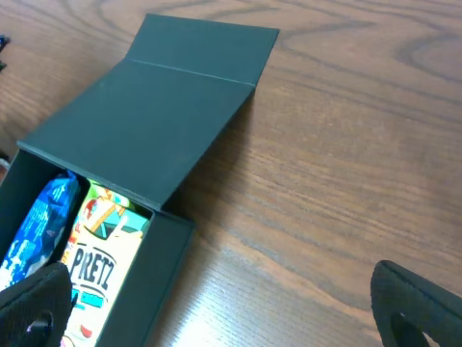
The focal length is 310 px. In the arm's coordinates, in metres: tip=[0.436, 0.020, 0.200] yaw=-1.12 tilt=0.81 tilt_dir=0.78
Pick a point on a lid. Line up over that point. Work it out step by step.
Lid: at (130, 135)
Spot straight below the gripper: (292, 282)
Error right in the picture ≈ -0.146 m
Error up in the picture ≈ 0.142 m
Picture right, in the arm's axes = (cos(yaw), sin(yaw)) = (cos(-1.12), sin(-1.12)) = (0.436, -0.900)
Picture up, in the arm's axes = (-sin(yaw), cos(yaw)) = (0.900, 0.436)
Move = error right × picture right + error up × picture up = -0.146 × (0.436, -0.900) + 0.142 × (0.900, 0.436) = (0.064, 0.193) m
Target = tip + move = (0.436, 0.020) + (0.064, 0.193) = (0.500, 0.213) m
Distance to move = √(0.064² + 0.193²) = 0.203 m
Lined up already (within 0.02 m)? 0.203 ≥ 0.02, so no
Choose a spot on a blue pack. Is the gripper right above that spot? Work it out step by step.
Blue pack: at (40, 230)
Spot straight below the gripper: (292, 282)
Error right in the picture ≈ -0.265 m
Error up in the picture ≈ 0.052 m
Picture right, in the arm's axes = (cos(yaw), sin(yaw)) = (cos(-1.12), sin(-1.12)) = (0.436, -0.900)
Picture up, in the arm's axes = (-sin(yaw), cos(yaw)) = (0.900, 0.436)
Move = error right × picture right + error up × picture up = -0.265 × (0.436, -0.900) + 0.052 × (0.900, 0.436) = (-0.069, 0.261) m
Target = tip + move = (0.436, 0.020) + (-0.069, 0.261) = (0.367, 0.281) m
Distance to move = √((-0.069)² + 0.261²) = 0.270 m
Lined up (within 0.02 m)? 0.270 ≥ 0.02, so no
